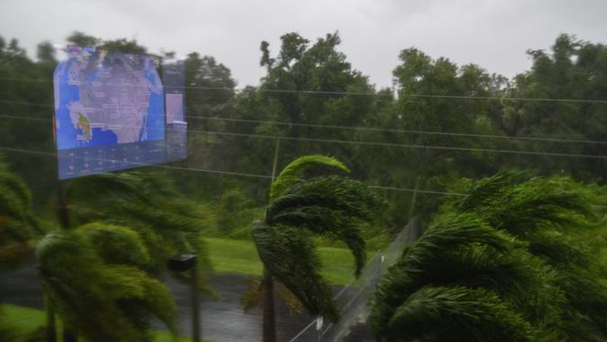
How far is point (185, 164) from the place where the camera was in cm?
984

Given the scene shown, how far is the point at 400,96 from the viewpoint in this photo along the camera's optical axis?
13182mm

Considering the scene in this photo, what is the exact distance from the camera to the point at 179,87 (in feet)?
31.9

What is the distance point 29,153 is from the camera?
7.46 m

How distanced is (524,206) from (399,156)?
241 inches

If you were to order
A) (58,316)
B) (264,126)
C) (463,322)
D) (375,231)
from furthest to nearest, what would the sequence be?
(264,126), (375,231), (58,316), (463,322)

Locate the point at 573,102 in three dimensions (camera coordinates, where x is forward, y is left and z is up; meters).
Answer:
(13.00, -5.18, 1.31)

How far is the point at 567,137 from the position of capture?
1292cm

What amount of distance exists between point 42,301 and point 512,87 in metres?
9.65

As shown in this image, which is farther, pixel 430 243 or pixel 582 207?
pixel 582 207

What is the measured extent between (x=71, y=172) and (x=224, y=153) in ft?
16.0

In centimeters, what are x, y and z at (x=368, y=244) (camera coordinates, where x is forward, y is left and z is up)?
(827, -80, -90)

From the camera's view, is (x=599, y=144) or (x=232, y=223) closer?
(x=232, y=223)

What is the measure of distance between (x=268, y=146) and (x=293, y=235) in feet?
18.9

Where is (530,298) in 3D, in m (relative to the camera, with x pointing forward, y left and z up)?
(5.60, -1.89, -1.06)

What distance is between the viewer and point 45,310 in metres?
7.25

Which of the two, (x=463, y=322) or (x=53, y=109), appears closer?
(x=463, y=322)

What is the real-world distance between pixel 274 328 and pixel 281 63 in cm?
643

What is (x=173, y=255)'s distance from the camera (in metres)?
7.12

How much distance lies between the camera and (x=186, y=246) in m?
7.35

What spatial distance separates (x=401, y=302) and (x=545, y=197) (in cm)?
194

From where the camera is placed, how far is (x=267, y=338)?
279 inches

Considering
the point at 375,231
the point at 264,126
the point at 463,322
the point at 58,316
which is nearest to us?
the point at 463,322
